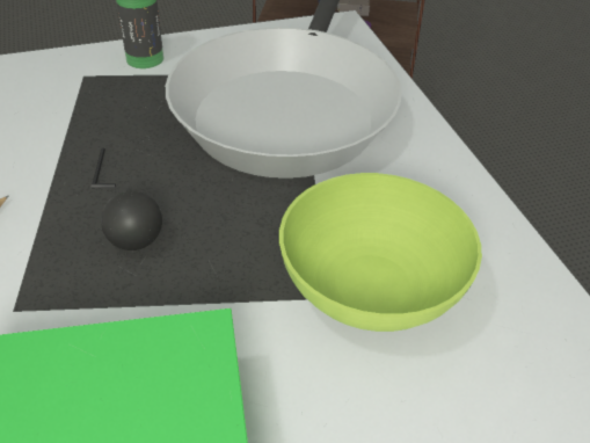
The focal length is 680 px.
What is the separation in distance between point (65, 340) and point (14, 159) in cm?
29.8

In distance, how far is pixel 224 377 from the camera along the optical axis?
1.348 feet

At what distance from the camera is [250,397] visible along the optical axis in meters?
0.48

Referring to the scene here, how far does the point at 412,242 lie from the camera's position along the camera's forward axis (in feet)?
1.87

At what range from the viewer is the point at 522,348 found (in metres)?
0.51

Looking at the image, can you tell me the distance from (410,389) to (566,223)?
64.92 inches

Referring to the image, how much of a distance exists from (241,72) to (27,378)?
1.508ft

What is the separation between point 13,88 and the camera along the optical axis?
74.9 centimetres

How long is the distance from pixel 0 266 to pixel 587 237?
5.718 ft

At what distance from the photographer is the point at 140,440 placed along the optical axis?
38.1 cm

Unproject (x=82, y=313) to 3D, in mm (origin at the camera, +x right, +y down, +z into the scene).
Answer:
(-164, 71, 526)

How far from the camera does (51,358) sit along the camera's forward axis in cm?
41.8

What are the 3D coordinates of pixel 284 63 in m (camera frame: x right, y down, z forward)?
(-0.012, -0.184, 0.780)

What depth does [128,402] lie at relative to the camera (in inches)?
15.63

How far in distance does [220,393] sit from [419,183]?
0.25m

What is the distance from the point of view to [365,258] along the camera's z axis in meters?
0.57

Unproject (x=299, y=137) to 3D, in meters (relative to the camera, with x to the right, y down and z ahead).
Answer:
(0.005, -0.086, 0.689)
